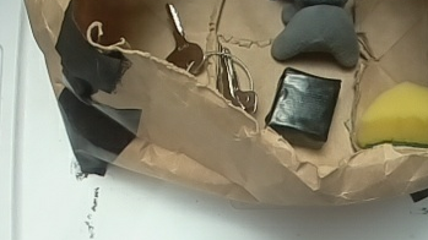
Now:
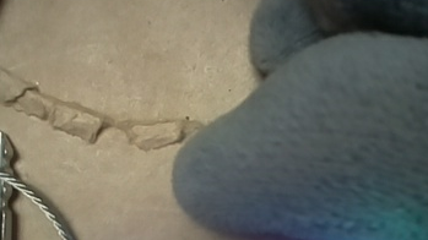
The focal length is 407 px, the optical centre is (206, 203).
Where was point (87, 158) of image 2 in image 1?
[249, 51]
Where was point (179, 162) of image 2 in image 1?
[272, 47]
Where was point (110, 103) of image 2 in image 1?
[251, 37]
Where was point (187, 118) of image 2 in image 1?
[270, 38]
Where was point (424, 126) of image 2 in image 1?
[317, 18]
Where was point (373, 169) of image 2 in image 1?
[311, 27]
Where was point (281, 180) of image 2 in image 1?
[296, 35]
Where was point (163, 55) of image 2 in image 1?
[261, 25]
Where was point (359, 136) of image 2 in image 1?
[308, 23]
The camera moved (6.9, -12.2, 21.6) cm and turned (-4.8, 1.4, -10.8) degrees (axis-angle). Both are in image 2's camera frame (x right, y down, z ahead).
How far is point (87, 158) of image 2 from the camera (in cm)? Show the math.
Same point in image 1: (249, 51)
Lens distortion: small
Without the rotation = (249, 51) rotated by (4.8, -1.4, 10.8) degrees = (272, 22)
Parallax in x = 272 - 87 = 185 px
Pixels from centre = 272 - 206 = 66 px
Depth = (focal length * move right - pixels from centre * move ahead) / parallax = (407 * 6.9 - 66 * 21.6) / 185 = (2808.3 - 1425.6) / 185 = 1382.7 / 185 = 7.5 cm
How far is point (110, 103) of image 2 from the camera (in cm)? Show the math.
Same point in image 1: (251, 37)
Lens distortion: small
Without the rotation = (251, 37) rotated by (4.8, -1.4, 10.8) degrees = (277, 8)
Parallax in x = 277 - 110 = 167 px
Pixels from centre = 277 - 206 = 71 px
Depth = (focal length * move right - pixels from centre * move ahead) / parallax = (407 * 6.9 - 71 * 21.6) / 167 = (2808.3 - 1533.6) / 167 = 1274.7 / 167 = 7.6 cm
